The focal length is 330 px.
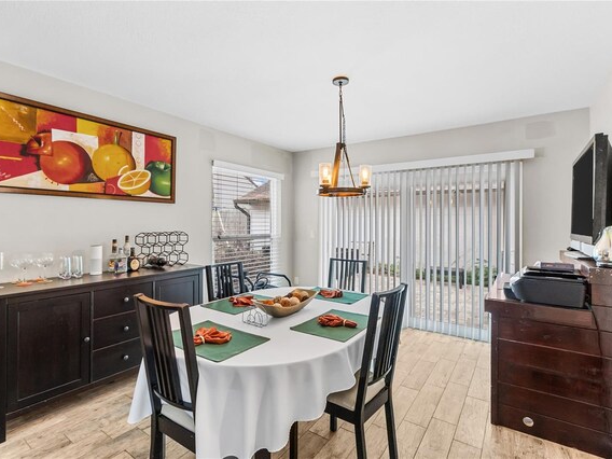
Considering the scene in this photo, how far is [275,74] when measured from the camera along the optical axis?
2.60 m

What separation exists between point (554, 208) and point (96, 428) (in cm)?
451

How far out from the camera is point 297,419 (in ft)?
4.88

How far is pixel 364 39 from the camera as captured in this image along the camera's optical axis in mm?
2123

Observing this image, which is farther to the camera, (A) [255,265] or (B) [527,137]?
(A) [255,265]

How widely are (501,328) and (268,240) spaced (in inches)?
133

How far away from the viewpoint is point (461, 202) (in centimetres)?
398

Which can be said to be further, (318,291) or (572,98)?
(572,98)

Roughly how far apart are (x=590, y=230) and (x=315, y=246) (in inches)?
134

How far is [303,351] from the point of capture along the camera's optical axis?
1575mm

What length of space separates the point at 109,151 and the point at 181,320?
2.35 metres

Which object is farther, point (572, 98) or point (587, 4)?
point (572, 98)

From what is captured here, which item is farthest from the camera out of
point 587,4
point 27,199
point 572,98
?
point 572,98

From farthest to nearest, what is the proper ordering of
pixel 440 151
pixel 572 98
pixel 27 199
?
pixel 440 151 > pixel 572 98 > pixel 27 199

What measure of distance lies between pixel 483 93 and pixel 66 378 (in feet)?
13.3

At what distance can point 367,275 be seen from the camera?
4.69 meters

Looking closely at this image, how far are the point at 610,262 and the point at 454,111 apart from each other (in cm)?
208

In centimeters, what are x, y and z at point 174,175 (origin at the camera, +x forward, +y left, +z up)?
(352, 143, 59)

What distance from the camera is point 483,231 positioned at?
3849mm

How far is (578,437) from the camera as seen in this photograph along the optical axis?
201 cm

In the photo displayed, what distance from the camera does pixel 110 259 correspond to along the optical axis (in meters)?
2.92

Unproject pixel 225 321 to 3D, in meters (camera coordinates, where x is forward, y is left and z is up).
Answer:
(2.00, 0.49, -0.56)

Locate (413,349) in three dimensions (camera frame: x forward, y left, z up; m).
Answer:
(3.58, -1.14, -1.29)
